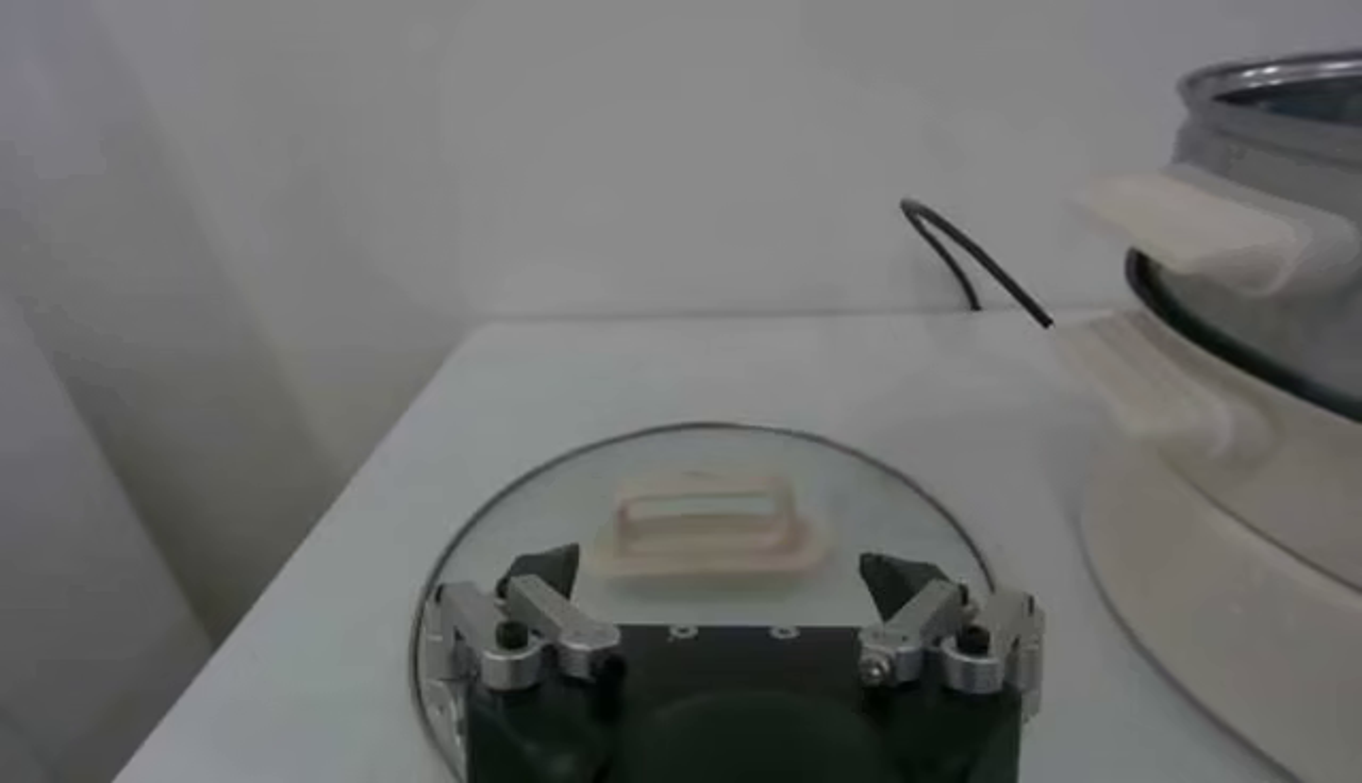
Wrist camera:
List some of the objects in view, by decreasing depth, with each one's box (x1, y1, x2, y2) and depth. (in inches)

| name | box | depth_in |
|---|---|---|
| black power cord | [900, 198, 1053, 328] | 20.3 |
| glass pot lid | [411, 423, 992, 772] | 12.0 |
| white electric steamer pot | [1058, 51, 1362, 781] | 9.9 |

